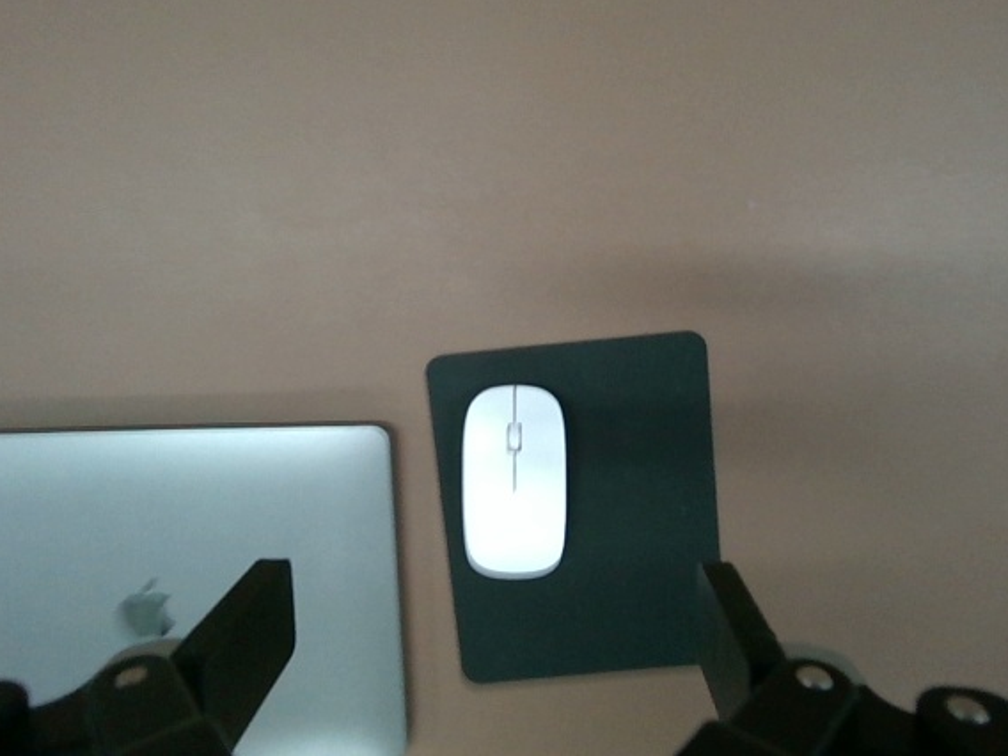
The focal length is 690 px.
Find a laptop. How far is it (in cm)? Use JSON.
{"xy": [109, 535], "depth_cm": 40.2}
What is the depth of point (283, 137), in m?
0.38
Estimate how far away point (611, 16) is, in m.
0.38
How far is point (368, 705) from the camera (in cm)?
41.7
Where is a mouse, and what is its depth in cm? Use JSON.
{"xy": [515, 441], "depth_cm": 39.6}
